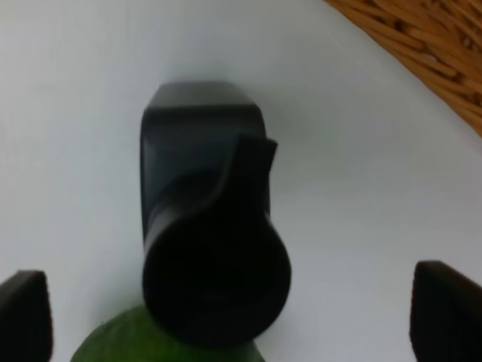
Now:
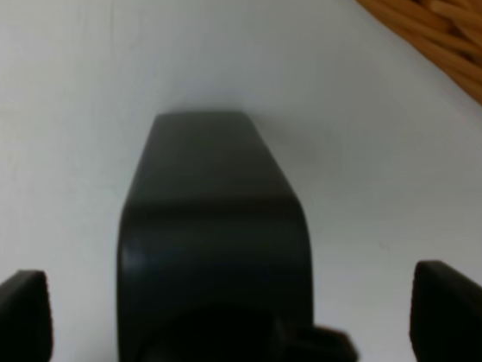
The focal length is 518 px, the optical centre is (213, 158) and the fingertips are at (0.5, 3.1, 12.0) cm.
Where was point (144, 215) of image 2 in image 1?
[157, 117]
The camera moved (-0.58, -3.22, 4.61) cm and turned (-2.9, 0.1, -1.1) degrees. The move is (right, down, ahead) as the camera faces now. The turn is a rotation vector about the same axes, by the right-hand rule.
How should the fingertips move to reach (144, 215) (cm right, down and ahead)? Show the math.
Match in image 1: (157, 117)
Lens distortion: small
Corrected for the turn = (157, 117) rotated by (2.9, -0.1, 1.1) degrees = (157, 89)
Parallax in y = 89 − 215 = -126 px
Pixels from centre = 89 − 158 = -69 px
Depth = (focal length × move down − pixels from centre × move ahead) ÷ parallax = (518 × (-3.22) − (-69) × 4.61) ÷ (-126) = (-1667.96 − (-318.09)) ÷ (-126) = -1349.87 ÷ (-126) = 10.7 cm
Right of the camera = (x − centre x) × depth ÷ focal length = (144 − 213) × 10.7 ÷ 518 = -1.4 cm
Down from the camera = (y − centre y) × depth ÷ focal length = (215 − 158) × 10.7 ÷ 518 = 1.2 cm
From the fingertips = (right, down, depth) − fingertips = (-1.4, 1.2, 10.7) − (0.5, 3.1, 12.0) = (-1.9, -1.9, -1.3) cm
If I closed now, would that point be between the fingertips? no
